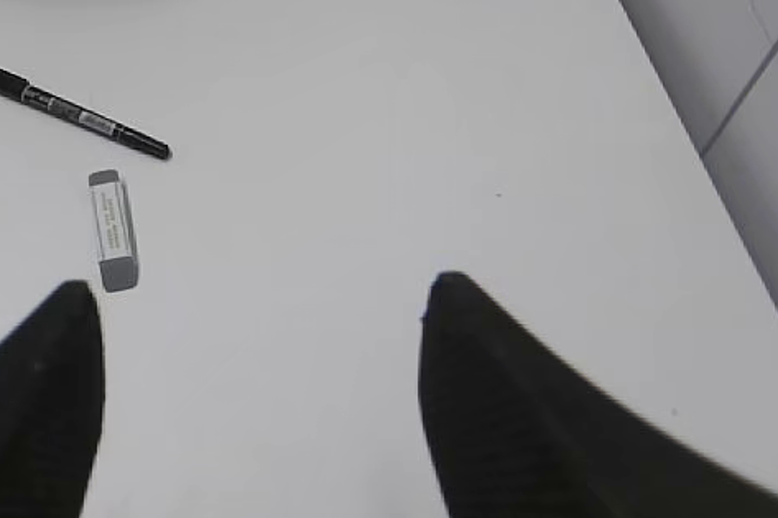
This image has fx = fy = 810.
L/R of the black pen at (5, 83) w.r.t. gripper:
left
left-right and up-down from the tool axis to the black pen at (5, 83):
left: 0.140 metres, down: 0.072 metres
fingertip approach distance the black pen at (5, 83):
0.338 metres
